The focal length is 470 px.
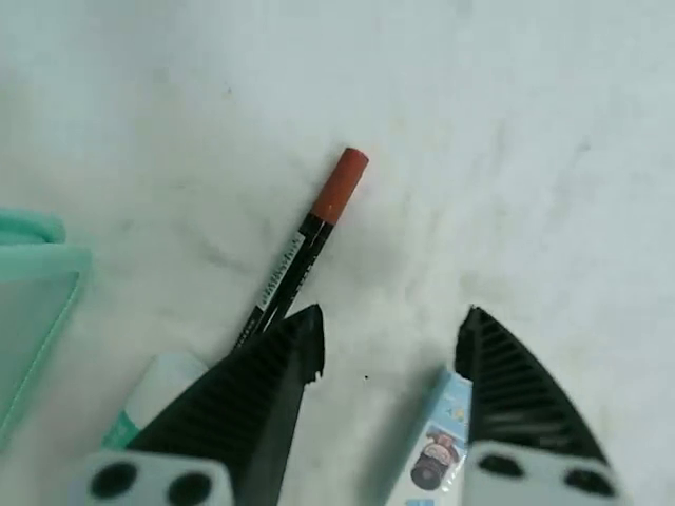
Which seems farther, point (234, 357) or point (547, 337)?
point (547, 337)

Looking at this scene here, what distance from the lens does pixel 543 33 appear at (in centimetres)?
16.2

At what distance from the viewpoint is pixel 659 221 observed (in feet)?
0.51

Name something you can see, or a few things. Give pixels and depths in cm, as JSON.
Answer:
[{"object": "pen", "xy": [306, 241], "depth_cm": 15.8}, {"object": "small blue box", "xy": [435, 449], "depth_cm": 14.4}]

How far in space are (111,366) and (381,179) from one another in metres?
0.12

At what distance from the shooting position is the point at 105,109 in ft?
0.57

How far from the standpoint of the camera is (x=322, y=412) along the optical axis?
0.16 metres

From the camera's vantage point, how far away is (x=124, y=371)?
16.9 cm

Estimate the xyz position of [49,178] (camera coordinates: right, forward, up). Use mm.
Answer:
(-109, 174, 27)

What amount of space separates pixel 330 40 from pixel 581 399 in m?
0.15

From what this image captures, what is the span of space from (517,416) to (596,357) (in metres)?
0.08

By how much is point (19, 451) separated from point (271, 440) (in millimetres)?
133

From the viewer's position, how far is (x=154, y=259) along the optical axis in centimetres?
17.0

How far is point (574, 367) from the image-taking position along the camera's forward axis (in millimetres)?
157

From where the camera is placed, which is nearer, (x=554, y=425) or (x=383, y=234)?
(x=554, y=425)

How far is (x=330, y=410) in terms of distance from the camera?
16.3 cm

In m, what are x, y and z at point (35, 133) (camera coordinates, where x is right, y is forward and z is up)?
(-0.115, 0.174, 0.044)
